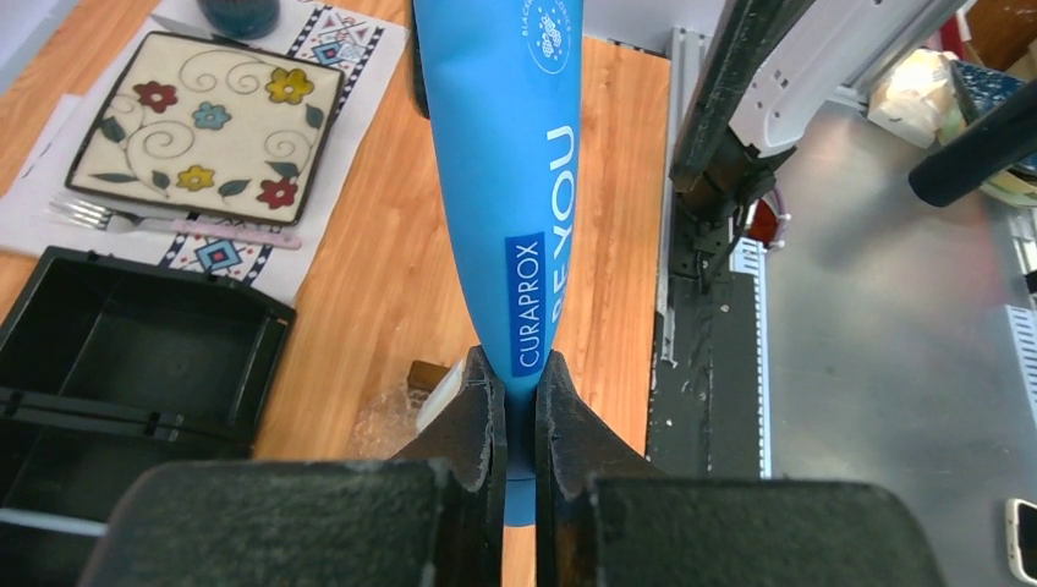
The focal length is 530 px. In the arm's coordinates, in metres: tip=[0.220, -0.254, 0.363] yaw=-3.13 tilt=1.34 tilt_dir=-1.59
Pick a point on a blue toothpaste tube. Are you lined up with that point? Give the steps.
Blue toothpaste tube: pixel (508, 184)
Where the gripper would land if lowered vertically: (523, 360)
Gap right in the picture ~ -0.013 m
Gap up in the picture ~ 0.008 m
Picture right, in the arm's axes = (cos(yaw), sin(yaw)) = (cos(-3.13), sin(-3.13)) = (-1.000, -0.012)
Picture up, in the arm's axes = (-sin(yaw), cos(yaw)) = (0.012, -1.000)
Move = gap right * picture right + gap up * picture up = -0.013 * (-1.000, -0.012) + 0.008 * (0.012, -1.000) = (0.013, -0.008) m
New position = tip + move = (0.220, -0.254) + (0.013, -0.008) = (0.233, -0.262) m
Distance to move = sqrt(0.013**2 + (-0.008)**2) = 0.015 m
Lined up (within 0.02 m)? 0.015 < 0.02, so yes
